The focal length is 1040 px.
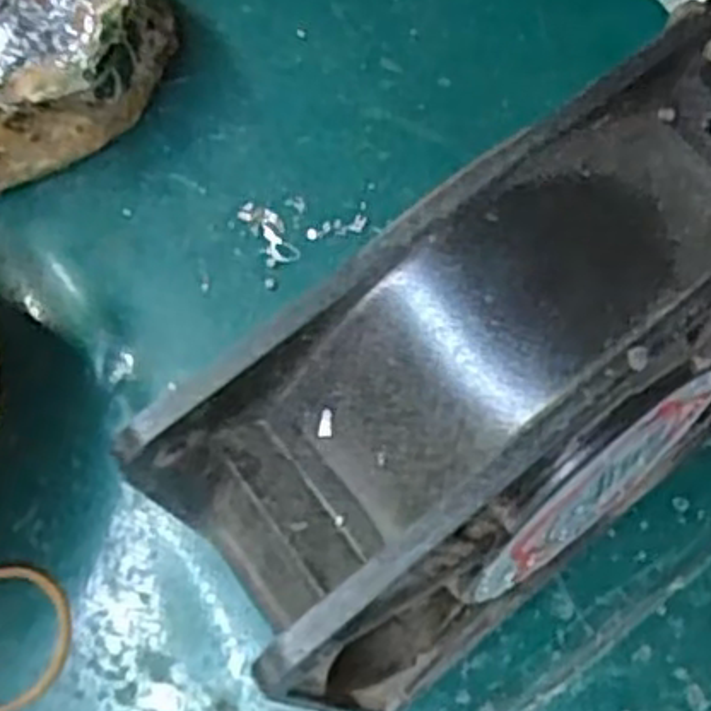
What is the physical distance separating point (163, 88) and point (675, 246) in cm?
20.1

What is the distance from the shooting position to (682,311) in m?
0.139

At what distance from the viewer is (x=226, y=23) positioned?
0.315 meters

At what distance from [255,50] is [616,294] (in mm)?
198

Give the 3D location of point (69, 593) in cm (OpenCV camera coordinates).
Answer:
(-6.6, 5.4, 26.4)

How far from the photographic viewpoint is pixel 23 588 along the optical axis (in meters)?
0.265

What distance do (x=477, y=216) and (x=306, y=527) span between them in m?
0.050

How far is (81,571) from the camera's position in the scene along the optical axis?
0.265 m

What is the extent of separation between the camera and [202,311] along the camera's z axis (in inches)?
11.16

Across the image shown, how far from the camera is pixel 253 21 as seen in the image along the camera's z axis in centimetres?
31.4

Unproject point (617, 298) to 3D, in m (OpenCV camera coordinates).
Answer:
(0.037, -0.008, 0.144)

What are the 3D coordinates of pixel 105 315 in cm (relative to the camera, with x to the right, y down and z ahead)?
(-6.5, -1.2, 28.6)

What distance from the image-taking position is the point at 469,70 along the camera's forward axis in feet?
0.978

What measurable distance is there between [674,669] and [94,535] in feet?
0.456

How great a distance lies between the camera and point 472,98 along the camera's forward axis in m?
0.295

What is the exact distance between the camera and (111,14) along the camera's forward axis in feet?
0.911

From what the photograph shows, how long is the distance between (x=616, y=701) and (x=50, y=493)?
14.3 centimetres
